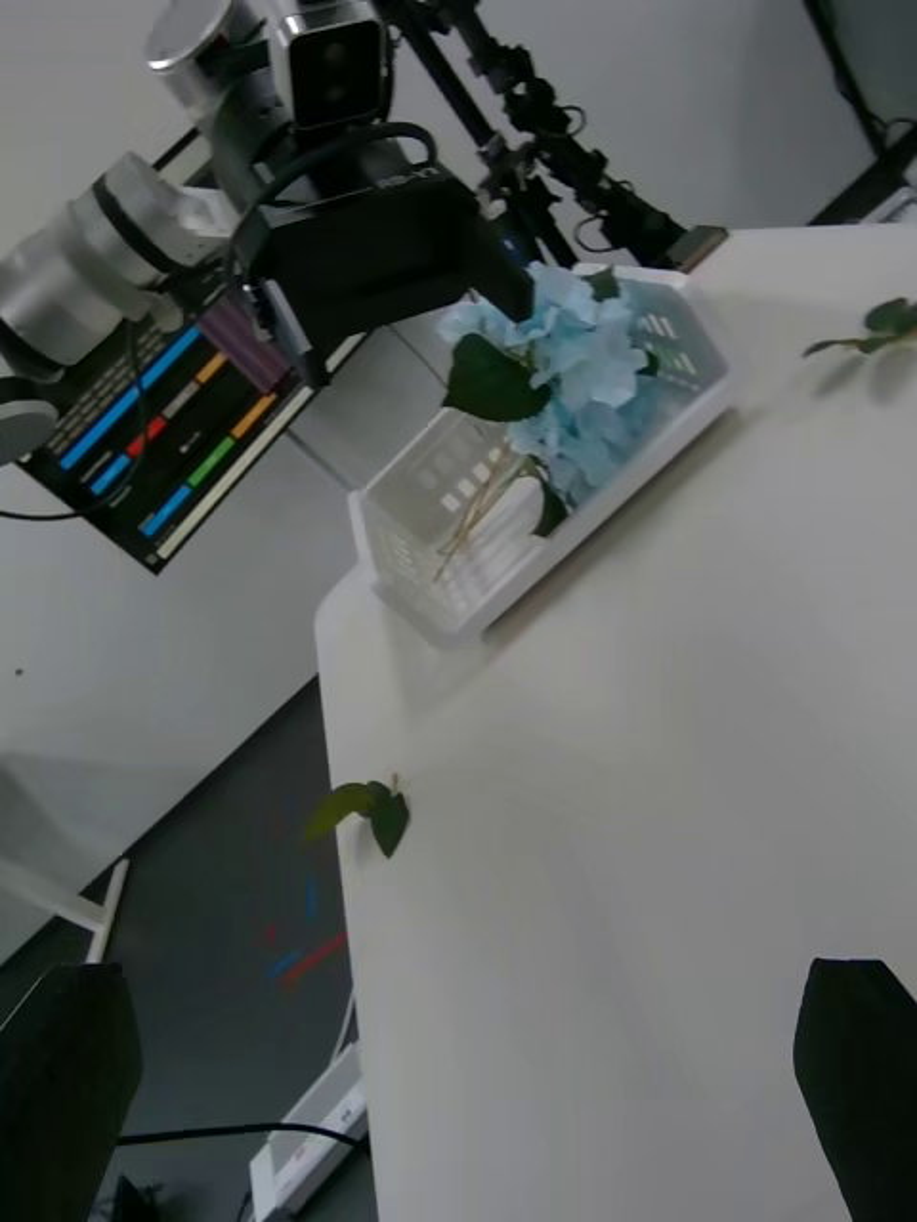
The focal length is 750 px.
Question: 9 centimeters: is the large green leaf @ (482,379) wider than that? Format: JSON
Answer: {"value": false}

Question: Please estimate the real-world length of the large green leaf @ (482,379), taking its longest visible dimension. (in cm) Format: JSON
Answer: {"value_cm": 8}

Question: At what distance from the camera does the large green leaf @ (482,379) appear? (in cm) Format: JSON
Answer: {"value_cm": 59}

